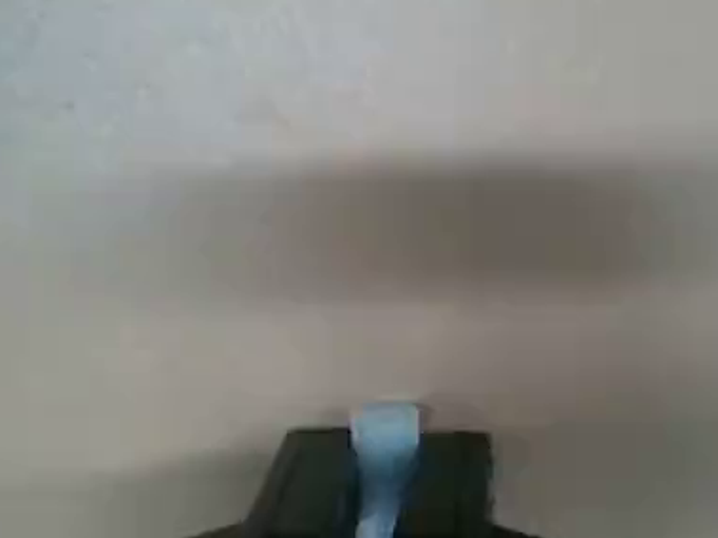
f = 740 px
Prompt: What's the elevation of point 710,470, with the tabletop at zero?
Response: 0 millimeters

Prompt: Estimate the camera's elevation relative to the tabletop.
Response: 162 millimeters

